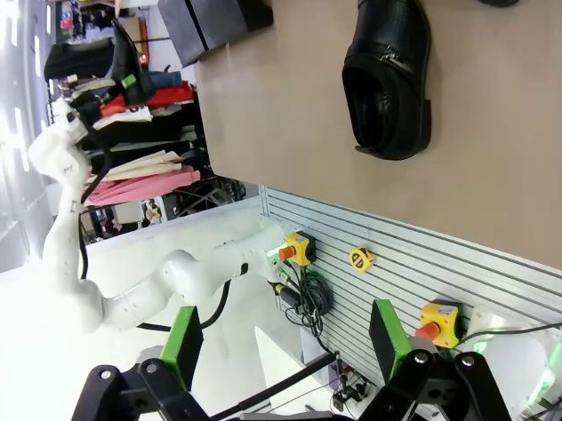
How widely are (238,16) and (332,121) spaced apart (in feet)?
0.95

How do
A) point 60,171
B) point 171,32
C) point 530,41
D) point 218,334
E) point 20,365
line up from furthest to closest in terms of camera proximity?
point 218,334 > point 20,365 > point 171,32 > point 60,171 > point 530,41

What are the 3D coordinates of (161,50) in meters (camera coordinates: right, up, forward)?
(-1.990, 2.692, 4.667)

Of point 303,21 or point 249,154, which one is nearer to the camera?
point 303,21

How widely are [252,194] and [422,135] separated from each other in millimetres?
2996

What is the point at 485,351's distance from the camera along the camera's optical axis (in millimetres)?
472

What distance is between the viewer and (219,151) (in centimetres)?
101.2

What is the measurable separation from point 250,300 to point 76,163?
1.83 m

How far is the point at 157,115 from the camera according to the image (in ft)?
5.88

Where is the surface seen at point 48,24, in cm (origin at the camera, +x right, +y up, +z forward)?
(-489.3, 397.7, 465.2)

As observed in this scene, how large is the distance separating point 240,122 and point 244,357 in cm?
201.5

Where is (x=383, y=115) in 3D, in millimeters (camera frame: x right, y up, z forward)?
(121, 113, 357)

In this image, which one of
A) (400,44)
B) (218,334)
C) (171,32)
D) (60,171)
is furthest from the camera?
(218,334)

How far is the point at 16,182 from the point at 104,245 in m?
3.01

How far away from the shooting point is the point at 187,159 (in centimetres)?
196.8

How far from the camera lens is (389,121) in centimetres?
34.1

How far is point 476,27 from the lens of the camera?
0.906ft

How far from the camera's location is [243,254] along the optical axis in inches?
39.13

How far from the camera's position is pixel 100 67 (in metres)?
1.59

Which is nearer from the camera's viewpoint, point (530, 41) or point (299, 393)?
point (530, 41)

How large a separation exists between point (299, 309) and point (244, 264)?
259 millimetres

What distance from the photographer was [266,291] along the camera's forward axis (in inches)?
93.73
